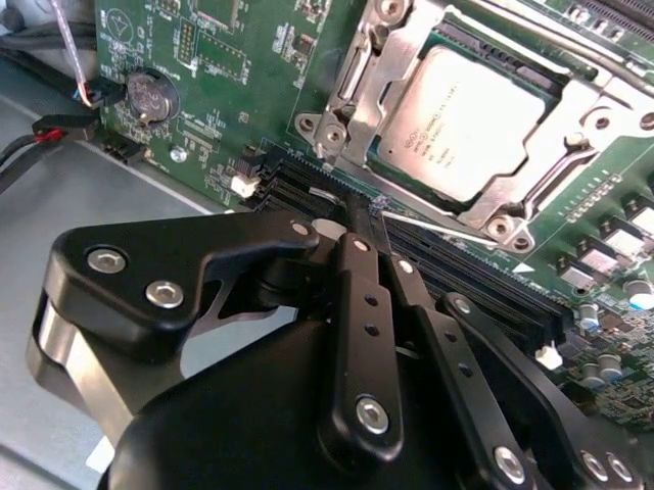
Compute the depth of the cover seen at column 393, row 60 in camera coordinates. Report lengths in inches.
Around 4.9 inches
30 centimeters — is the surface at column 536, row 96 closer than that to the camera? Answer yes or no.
Yes
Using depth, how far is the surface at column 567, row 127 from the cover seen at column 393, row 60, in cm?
Around 5.5 centimeters
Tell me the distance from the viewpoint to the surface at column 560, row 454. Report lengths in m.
Around 0.080 meters
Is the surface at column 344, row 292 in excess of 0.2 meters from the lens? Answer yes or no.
No
